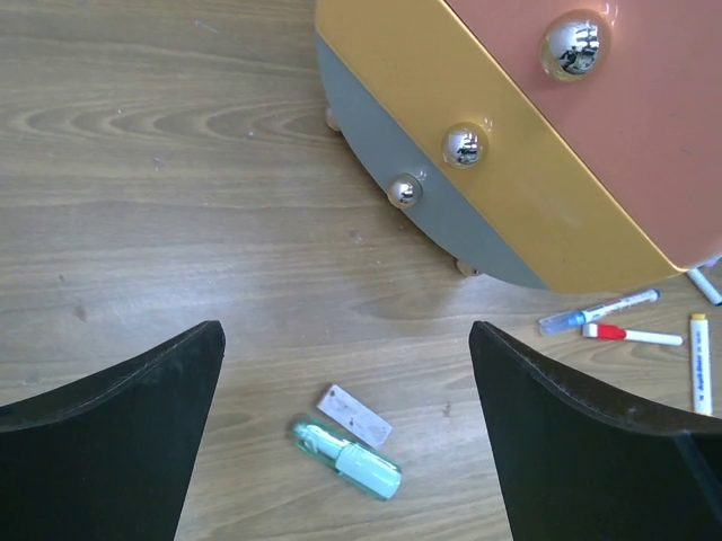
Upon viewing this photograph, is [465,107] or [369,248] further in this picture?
[369,248]

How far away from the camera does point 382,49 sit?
226 mm

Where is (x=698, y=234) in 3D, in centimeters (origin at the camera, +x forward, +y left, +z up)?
(17.6, -13.5, 1.7)

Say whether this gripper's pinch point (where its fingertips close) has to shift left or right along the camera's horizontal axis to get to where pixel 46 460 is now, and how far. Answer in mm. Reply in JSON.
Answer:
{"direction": "left", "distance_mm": 43}

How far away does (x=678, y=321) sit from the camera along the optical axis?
1.387ft

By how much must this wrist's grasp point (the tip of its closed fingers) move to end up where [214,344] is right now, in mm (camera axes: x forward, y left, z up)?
(-6, 42, -4)

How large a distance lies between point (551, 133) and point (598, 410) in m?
0.147

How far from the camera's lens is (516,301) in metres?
0.374

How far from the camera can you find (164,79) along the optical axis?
0.318 m

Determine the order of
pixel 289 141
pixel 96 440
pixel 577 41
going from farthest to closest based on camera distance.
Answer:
pixel 289 141 > pixel 577 41 > pixel 96 440

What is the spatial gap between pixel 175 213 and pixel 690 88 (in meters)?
0.290

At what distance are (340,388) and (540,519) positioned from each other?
0.227 meters

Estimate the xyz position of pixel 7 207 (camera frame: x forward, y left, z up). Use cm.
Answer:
(27.8, 22.7, 4.3)

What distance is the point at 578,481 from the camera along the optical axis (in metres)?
0.077

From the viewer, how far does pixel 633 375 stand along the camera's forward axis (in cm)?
39.8

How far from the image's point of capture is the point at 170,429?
0.362ft

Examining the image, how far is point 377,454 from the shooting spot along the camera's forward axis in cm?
31.6

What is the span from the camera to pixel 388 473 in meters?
0.308

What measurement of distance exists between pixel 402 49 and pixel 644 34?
0.359 ft

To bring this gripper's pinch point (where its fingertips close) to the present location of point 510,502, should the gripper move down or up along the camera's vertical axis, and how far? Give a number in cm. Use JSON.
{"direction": "down", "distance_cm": 4.0}

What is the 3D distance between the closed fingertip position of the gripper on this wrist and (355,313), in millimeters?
184

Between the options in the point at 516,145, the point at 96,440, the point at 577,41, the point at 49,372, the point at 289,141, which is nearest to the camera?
the point at 96,440

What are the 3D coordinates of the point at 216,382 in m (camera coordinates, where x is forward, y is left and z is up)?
(0.145, 0.049, -0.035)

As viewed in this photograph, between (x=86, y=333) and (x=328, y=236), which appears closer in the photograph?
(x=86, y=333)

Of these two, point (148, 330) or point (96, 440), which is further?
point (148, 330)

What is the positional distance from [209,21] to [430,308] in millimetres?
279

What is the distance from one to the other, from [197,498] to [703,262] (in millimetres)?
310
